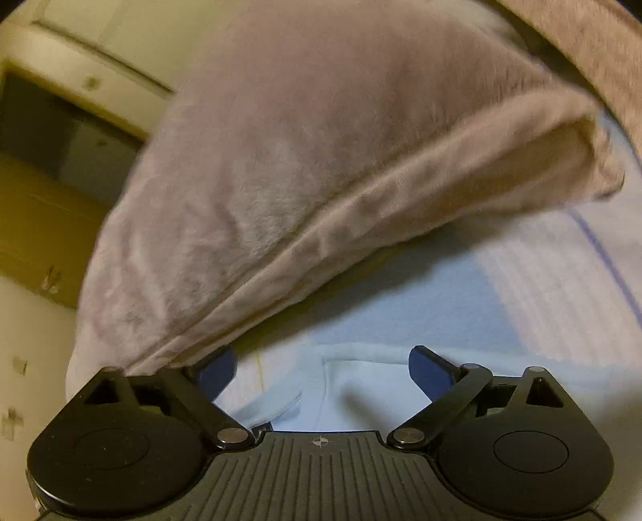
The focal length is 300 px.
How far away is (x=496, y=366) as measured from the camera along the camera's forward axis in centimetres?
12.4

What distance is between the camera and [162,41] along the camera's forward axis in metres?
1.109

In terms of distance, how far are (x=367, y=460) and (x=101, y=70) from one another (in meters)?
2.061

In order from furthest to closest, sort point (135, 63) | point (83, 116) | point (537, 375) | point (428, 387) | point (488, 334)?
point (83, 116)
point (135, 63)
point (488, 334)
point (428, 387)
point (537, 375)

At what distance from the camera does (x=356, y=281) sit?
8.38 inches

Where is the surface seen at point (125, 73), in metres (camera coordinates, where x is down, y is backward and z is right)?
(-1.164, -1.197, -1.080)

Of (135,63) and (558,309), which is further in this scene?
(135,63)

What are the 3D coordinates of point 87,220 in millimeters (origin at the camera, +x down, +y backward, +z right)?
(-354, -1573, -1496)

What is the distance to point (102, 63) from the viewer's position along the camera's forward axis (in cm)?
109.0

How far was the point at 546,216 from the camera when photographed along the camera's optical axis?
12.5cm

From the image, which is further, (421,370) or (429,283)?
(429,283)

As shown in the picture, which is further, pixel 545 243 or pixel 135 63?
pixel 135 63

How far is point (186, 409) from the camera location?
6.6 cm

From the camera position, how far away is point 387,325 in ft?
0.593

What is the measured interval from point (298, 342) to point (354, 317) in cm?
5.6

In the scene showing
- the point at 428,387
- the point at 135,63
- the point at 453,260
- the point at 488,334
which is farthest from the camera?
the point at 135,63

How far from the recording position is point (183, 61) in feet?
4.053

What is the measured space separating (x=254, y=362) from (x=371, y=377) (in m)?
0.127

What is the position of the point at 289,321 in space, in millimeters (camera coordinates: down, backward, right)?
(40, -249, -18)

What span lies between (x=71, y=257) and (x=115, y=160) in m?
0.912

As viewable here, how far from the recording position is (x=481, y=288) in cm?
14.5

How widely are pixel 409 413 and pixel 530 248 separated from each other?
0.372 ft

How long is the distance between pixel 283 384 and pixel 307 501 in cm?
19.6
